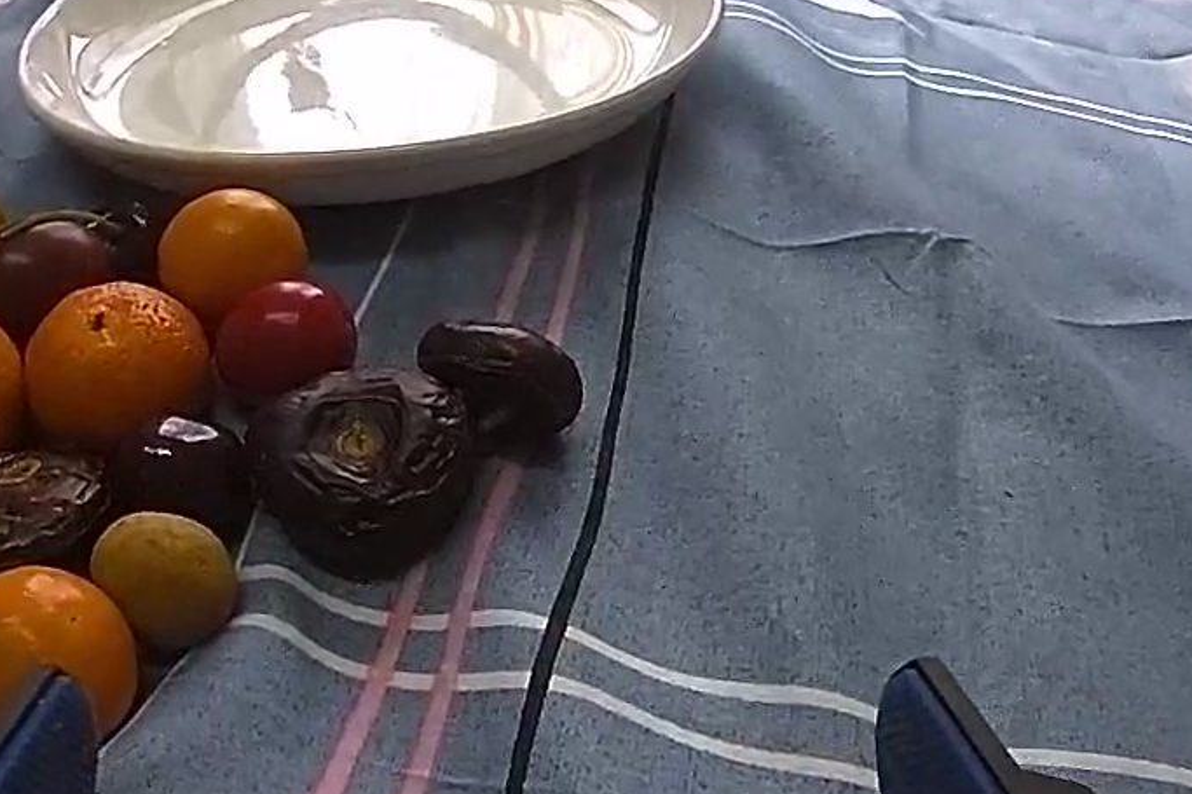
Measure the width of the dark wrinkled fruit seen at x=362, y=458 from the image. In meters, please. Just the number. 0.044
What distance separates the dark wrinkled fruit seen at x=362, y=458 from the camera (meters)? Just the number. 0.213
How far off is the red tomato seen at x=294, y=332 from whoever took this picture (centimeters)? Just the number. 23.9
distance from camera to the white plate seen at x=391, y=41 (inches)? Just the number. 15.7
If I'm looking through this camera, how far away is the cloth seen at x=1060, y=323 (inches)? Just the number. 10.3
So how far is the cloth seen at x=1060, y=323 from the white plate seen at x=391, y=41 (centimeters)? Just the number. 26.4
